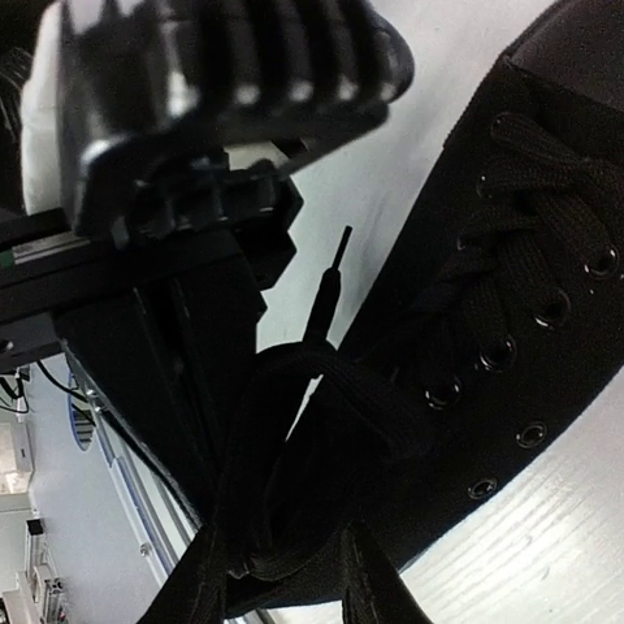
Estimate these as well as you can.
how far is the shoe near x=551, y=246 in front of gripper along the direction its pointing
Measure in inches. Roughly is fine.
Roughly 1 in.

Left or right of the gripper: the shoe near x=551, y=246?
right

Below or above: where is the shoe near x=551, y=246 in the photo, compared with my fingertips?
Above.

